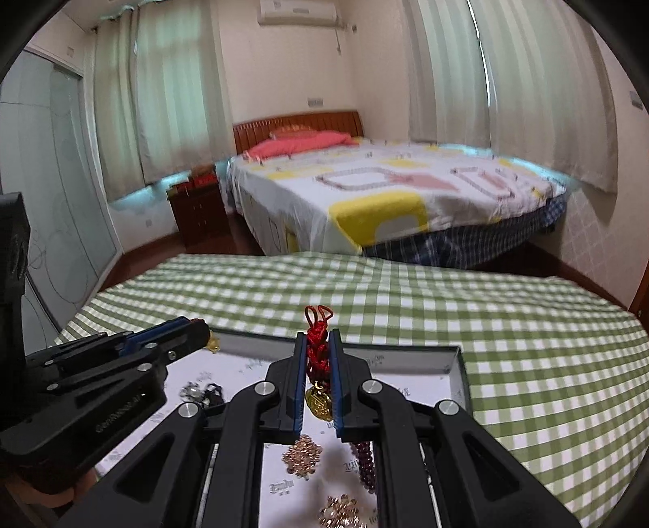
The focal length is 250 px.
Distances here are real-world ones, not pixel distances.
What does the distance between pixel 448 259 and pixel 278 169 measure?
77.8 centimetres

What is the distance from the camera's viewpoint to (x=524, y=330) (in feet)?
0.709

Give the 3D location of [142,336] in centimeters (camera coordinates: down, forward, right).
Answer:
(3.5, 12.2, -10.6)

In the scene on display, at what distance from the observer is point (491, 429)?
14.2 cm

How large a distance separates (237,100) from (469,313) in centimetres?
255.3

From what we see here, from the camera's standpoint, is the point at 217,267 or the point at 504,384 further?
the point at 217,267

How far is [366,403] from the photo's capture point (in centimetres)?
7.3

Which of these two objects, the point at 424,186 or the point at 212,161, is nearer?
the point at 424,186

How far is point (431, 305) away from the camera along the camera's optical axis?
10.84 inches

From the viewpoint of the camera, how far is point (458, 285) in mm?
336

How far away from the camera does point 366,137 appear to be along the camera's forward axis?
2.410 m

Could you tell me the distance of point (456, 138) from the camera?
1.315m

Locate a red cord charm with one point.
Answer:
(317, 349)

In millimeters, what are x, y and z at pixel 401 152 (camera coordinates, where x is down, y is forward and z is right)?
(-678, 1165, 464)

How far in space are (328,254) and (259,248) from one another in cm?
132.2

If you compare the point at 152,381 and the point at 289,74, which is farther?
the point at 289,74

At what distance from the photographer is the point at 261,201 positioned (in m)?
0.895

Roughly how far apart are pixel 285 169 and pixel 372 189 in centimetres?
58.3
